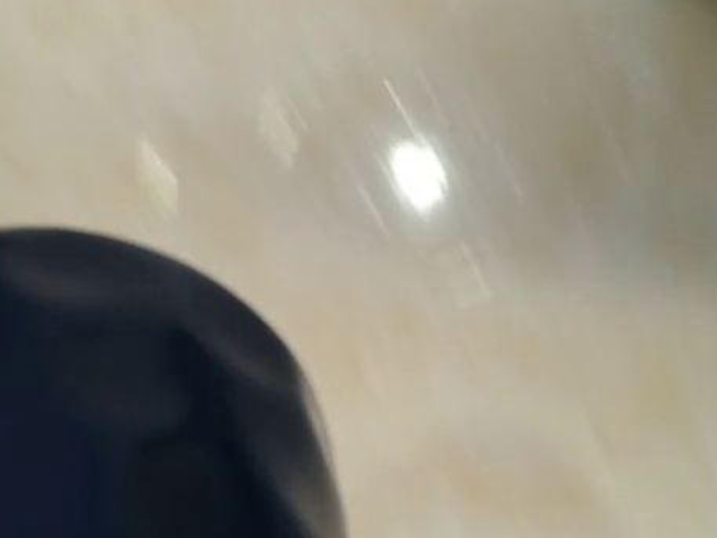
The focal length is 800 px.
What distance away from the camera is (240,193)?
0.306 meters

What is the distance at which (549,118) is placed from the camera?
27.8 cm

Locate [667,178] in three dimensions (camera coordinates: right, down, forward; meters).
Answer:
(0.106, -0.031, 0.264)

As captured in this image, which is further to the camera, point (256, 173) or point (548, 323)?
point (256, 173)

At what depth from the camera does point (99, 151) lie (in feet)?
1.072

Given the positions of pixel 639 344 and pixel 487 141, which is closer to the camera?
pixel 639 344

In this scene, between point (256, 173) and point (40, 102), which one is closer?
point (256, 173)

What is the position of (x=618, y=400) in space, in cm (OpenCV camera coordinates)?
(8.7, 4.4, 26.1)

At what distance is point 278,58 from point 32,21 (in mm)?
131

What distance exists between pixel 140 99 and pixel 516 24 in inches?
6.17

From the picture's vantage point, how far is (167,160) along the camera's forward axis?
0.317 m

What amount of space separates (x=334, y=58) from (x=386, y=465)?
15.4 cm

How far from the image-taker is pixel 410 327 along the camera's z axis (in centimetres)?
28.3

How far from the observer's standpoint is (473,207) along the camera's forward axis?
0.282 m

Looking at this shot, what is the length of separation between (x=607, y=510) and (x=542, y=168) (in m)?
0.119

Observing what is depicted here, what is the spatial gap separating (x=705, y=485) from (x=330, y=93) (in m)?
0.194

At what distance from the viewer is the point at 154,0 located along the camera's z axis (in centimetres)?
33.0

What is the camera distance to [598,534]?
25.8cm

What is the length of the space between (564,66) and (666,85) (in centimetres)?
3.7

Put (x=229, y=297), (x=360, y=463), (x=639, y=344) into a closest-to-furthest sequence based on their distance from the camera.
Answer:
(x=639, y=344), (x=360, y=463), (x=229, y=297)

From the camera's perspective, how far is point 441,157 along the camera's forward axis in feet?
0.941

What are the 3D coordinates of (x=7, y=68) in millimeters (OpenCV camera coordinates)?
(-164, -93, 347)

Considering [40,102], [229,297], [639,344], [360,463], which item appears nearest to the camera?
[639,344]
